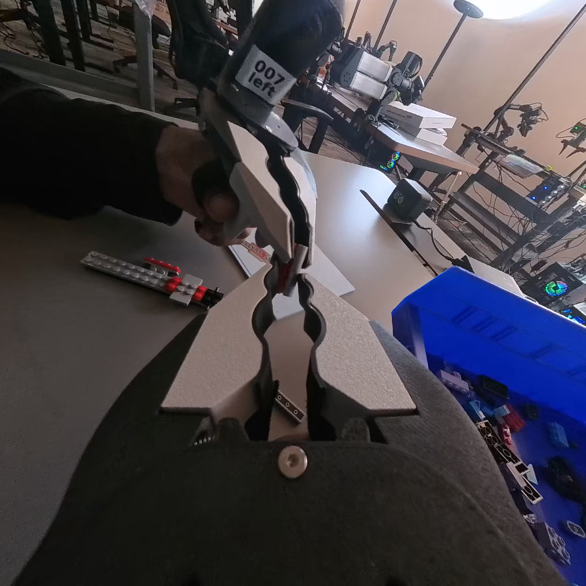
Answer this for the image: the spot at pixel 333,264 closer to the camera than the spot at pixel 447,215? Yes.
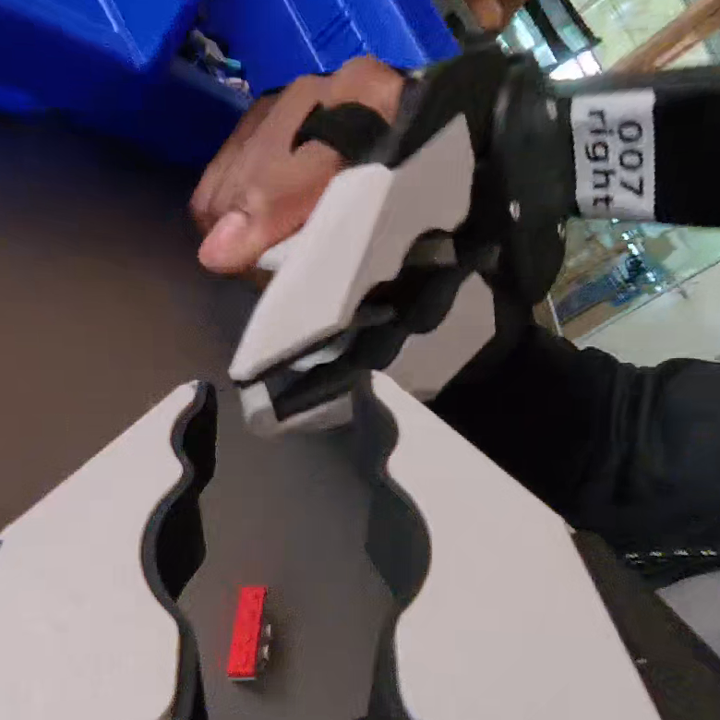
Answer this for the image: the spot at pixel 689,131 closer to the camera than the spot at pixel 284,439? Yes.
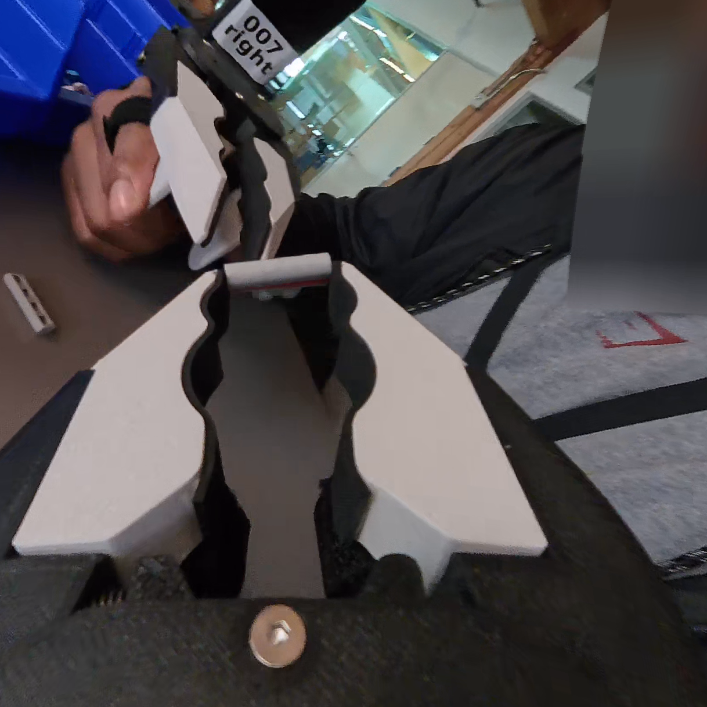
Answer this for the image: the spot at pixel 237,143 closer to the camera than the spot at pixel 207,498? No.
